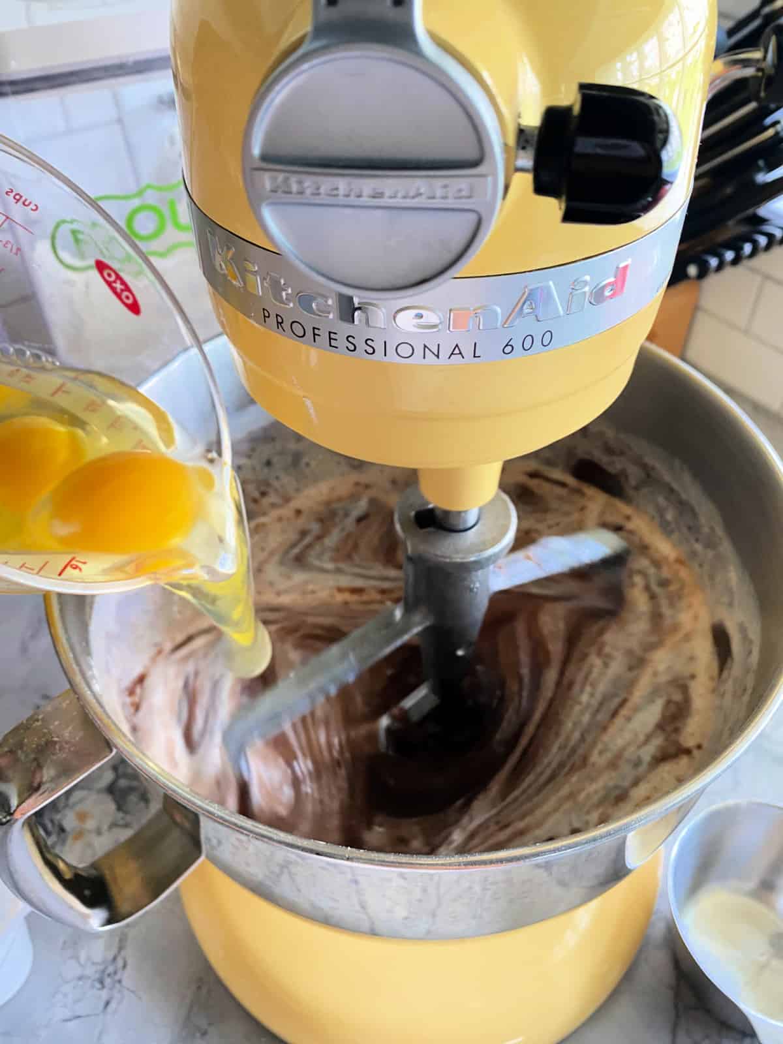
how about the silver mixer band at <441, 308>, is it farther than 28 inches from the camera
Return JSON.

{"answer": false}

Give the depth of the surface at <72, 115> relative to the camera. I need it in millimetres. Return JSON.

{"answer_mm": 463}

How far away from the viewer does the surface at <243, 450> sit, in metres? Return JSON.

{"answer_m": 0.505}

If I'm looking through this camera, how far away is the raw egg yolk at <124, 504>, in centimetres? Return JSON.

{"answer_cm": 38.5}

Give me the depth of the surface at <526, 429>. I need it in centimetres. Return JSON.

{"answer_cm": 31.2}

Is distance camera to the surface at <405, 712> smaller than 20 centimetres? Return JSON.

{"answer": false}

